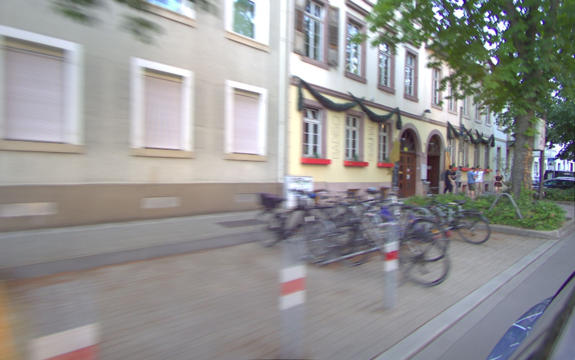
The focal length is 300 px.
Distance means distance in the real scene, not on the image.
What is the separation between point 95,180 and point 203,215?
103 inches

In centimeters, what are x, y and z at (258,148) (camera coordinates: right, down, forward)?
(-83, -89, 973)

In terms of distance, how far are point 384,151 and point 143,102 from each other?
36.8ft

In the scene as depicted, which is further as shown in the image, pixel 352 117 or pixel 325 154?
pixel 352 117

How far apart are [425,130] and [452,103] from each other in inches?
193

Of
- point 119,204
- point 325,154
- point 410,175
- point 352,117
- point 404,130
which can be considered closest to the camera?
point 119,204

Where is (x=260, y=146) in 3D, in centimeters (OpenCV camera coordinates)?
(-76, -94, 970)

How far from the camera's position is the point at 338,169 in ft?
39.6

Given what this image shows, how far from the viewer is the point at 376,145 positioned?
13.8 metres

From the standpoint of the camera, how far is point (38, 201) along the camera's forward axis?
19.9 feet

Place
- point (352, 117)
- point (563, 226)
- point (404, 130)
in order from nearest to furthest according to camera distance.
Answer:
point (563, 226) → point (352, 117) → point (404, 130)

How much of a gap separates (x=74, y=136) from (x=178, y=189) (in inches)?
99.2

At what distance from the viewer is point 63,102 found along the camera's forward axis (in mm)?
6410

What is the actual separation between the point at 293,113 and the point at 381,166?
582cm

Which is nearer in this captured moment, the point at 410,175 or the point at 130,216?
the point at 130,216

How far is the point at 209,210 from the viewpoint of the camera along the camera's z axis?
27.7 ft

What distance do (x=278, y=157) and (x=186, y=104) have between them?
3.41 meters

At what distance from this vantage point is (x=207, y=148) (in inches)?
332

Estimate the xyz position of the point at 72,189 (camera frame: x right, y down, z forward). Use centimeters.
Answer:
(-454, 27, 638)

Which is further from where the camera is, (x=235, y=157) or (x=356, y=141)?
(x=356, y=141)

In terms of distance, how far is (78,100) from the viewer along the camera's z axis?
255 inches

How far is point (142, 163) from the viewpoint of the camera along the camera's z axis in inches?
288

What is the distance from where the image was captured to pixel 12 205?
581 centimetres
